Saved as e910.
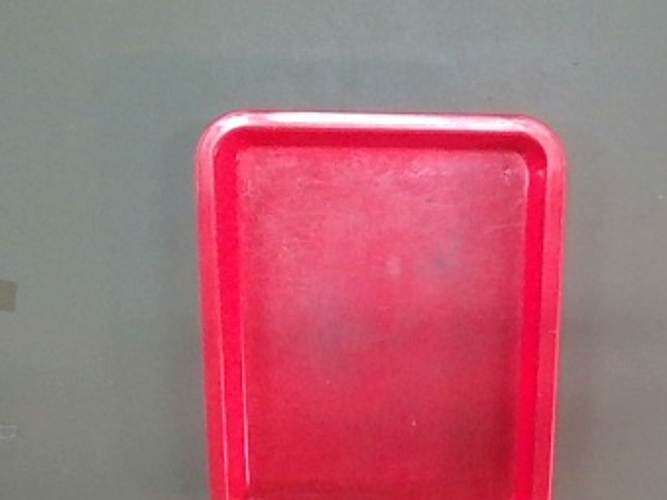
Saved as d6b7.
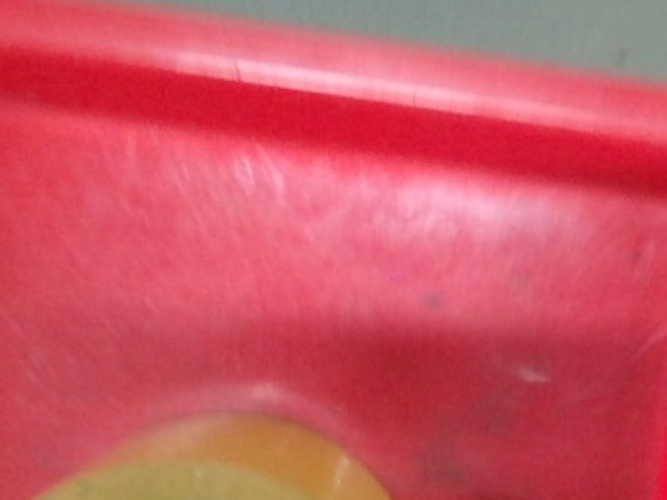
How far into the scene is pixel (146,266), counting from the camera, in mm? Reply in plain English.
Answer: About 223 mm.
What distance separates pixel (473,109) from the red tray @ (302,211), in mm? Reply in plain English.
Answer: Somewhere around 56 mm.
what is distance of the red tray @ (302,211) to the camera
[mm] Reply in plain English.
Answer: Roughly 218 mm.
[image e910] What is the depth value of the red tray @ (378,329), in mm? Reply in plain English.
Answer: 591 mm.
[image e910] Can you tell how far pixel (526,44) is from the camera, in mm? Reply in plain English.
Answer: It's about 563 mm away.
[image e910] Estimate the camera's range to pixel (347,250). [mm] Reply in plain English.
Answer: Estimated at 589 mm.
